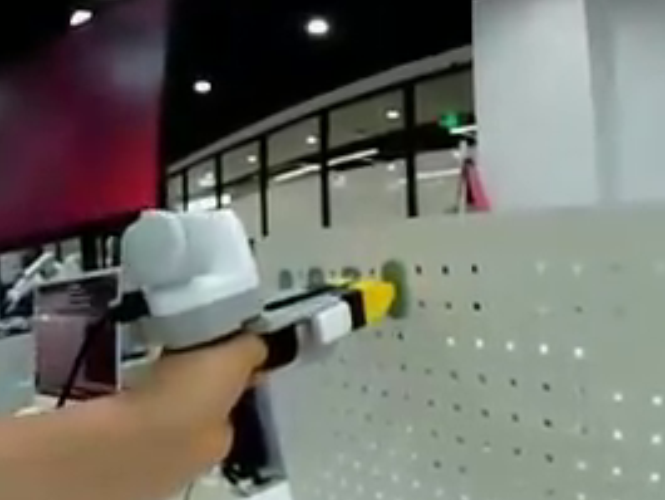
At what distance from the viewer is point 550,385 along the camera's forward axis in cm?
30.9

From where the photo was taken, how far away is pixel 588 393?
288mm

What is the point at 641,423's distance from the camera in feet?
0.853

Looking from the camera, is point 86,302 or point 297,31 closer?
point 86,302

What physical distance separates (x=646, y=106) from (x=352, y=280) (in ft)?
8.531

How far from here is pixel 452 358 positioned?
1.221 ft

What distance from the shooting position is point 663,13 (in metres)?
2.246

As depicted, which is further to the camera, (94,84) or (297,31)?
(297,31)

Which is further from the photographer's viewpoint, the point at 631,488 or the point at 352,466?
the point at 352,466

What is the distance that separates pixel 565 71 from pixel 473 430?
2.558 meters

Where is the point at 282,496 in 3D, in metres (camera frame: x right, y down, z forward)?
(-0.095, 0.358, 0.741)

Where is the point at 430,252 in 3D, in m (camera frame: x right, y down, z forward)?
(0.071, 0.002, 0.381)

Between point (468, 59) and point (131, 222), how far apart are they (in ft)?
11.672

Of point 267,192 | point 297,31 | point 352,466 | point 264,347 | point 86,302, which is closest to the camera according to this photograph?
point 264,347

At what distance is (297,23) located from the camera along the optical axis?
3996 mm

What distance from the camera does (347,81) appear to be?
4693mm

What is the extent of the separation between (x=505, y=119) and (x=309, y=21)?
5.252 ft

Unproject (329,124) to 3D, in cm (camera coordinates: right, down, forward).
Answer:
(-6.9, -116.2, 491.1)

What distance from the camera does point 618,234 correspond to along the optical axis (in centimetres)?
26.9

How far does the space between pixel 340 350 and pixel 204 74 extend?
15.911ft

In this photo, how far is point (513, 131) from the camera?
2.691m

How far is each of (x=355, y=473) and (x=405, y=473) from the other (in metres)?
0.073

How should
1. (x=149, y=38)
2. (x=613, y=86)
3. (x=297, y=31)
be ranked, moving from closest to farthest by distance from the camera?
1. (x=149, y=38)
2. (x=613, y=86)
3. (x=297, y=31)
